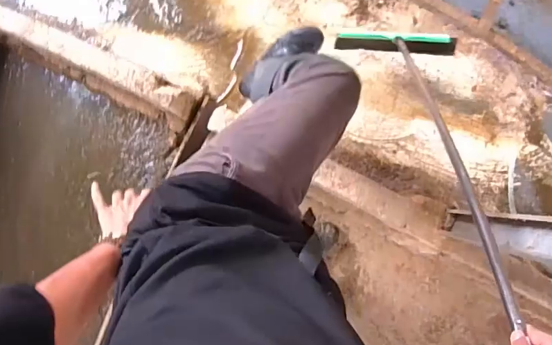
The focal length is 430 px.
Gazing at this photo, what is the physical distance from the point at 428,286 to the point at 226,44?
3.553ft

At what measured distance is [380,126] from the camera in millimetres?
1387

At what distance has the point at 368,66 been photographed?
1406 millimetres

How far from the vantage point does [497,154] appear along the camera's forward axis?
1357mm

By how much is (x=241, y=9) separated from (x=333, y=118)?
101.0cm

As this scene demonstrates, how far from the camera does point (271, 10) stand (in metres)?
1.45

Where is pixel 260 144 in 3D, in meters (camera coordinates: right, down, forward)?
(-0.019, -0.034, 0.521)

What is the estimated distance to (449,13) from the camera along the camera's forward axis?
1006 mm

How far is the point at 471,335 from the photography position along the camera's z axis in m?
1.29

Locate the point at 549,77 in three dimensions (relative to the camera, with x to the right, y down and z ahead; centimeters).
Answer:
(73.0, -27.2, 95.9)

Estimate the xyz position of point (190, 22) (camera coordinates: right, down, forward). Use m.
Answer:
(-0.308, -0.542, 1.454)

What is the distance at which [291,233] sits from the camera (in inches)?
18.64

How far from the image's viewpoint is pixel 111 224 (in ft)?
1.79

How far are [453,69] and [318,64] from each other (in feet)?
3.03

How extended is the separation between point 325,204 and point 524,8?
3.471ft

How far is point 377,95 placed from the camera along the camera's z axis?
1403mm

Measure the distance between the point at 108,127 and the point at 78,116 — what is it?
0.15m
